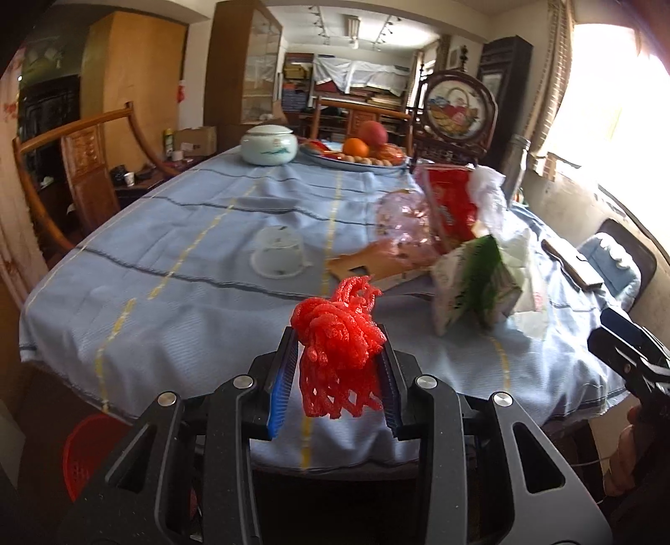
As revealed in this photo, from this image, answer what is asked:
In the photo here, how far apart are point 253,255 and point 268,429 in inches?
8.57

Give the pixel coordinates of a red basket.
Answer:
[84, 452]

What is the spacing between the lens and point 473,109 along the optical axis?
1.935 ft

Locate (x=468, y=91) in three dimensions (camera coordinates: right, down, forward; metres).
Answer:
(0.394, -0.528, 0.562)

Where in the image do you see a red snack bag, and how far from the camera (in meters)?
(452, 201), 0.228 meters

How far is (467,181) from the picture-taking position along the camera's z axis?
21.3cm

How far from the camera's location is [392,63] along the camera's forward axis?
12.427 ft

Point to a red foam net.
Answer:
(339,330)

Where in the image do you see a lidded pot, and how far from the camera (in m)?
(270, 144), 0.513 m

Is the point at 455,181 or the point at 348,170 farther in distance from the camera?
the point at 348,170

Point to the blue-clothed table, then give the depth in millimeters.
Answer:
(167,293), 194 millimeters

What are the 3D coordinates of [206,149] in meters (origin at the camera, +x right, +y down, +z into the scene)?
(-1.167, -1.059, 1.930)

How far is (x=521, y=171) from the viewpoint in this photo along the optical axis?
21.07 inches

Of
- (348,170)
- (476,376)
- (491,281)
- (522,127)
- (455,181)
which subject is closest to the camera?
(476,376)

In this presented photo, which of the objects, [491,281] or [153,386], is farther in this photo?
[491,281]

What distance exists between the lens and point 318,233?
313 mm

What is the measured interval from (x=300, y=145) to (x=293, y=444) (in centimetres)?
69.0

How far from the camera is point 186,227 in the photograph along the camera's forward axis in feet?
0.941

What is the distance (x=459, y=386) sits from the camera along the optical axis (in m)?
0.146

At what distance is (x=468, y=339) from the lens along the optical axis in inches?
7.50

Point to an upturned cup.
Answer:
(278, 251)

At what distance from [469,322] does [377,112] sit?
1352 millimetres

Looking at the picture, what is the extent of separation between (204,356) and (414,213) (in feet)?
0.726
